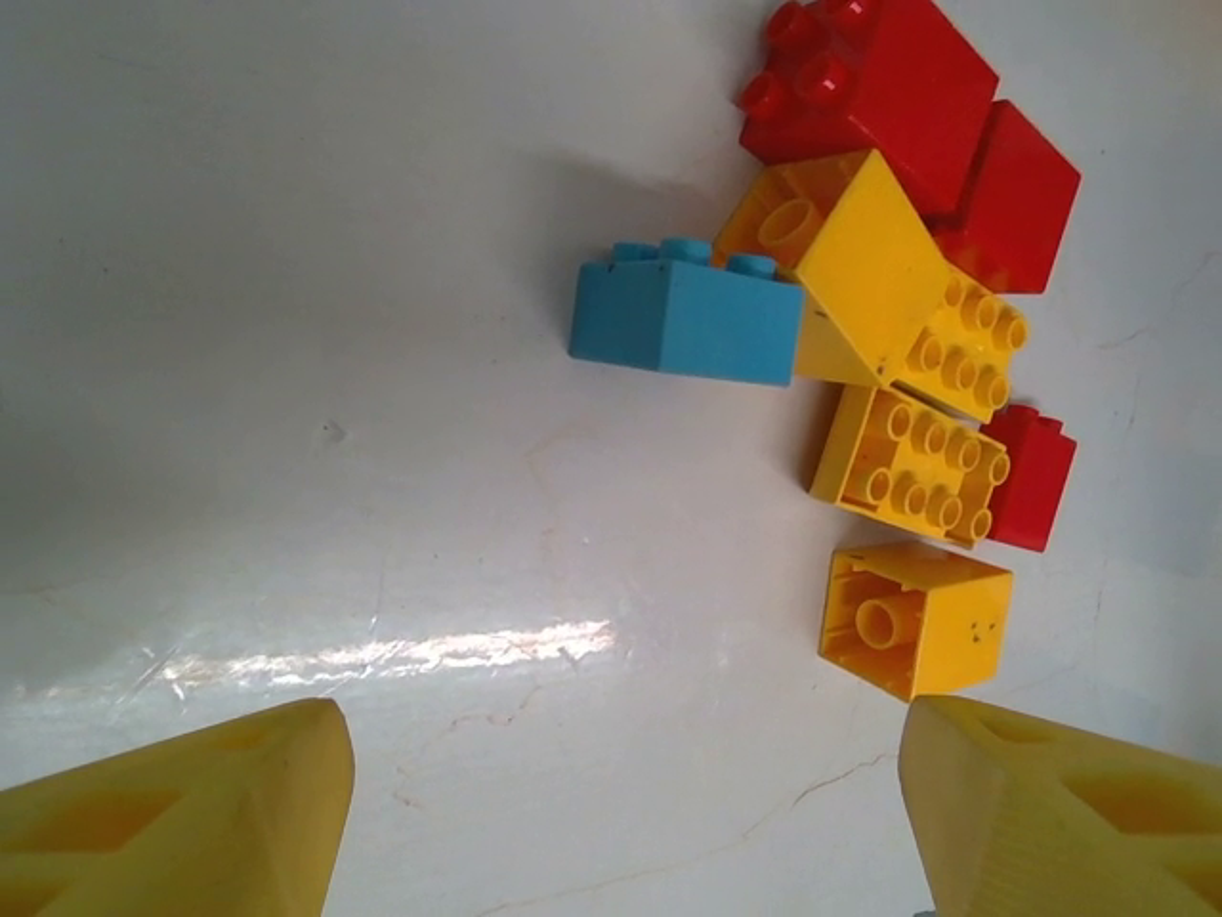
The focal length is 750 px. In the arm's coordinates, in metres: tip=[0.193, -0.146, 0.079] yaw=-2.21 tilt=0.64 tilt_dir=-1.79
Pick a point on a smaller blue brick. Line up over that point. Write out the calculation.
Smaller blue brick: at (659, 310)
Going straight down, the gripper lands at: (434, 581)
Error right in the image ≈ 0.033 m
Error up in the image ≈ 0.052 m
Image right, in the arm's axes = (cos(yaw), sin(yaw)) = (cos(-2.21), sin(-2.21)) = (-0.597, -0.803)
Image up, in the arm's axes = (-sin(yaw), cos(yaw)) = (0.803, -0.597)
Move = error right × image right + error up × image up = 0.033 × (-0.597, -0.803) + 0.052 × (0.803, -0.597) = (0.022, -0.058) m
Target = tip + move = (0.193, -0.146) + (0.022, -0.058) = (0.215, -0.204) m
Distance to move = √(0.022² + (-0.058)²) = 0.062 m
Lined up before the move (within 0.02 m)? 0.062 ≥ 0.02, so no
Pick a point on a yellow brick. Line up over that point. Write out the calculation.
Yellow brick: at (913, 619)
Going straight down, the gripper lands at: (434, 581)
Error right in the image ≈ 0.113 m
Error up in the image ≈ -0.027 m
Image right, in the arm's axes = (cos(yaw), sin(yaw)) = (cos(-2.21), sin(-2.21)) = (-0.597, -0.803)
Image up, in the arm's axes = (-sin(yaw), cos(yaw)) = (0.803, -0.597)
Move = error right × image right + error up × image up = 0.113 × (-0.597, -0.803) + (-0.027) × (0.803, -0.597) = (-0.089, -0.075) m
Target = tip + move = (0.193, -0.146) + (-0.089, -0.075) = (0.104, -0.221) m
Distance to move = √((-0.089)² + (-0.075)²) = 0.116 m
Lined up before the move (within 0.02 m)? 0.116 ≥ 0.02, so no
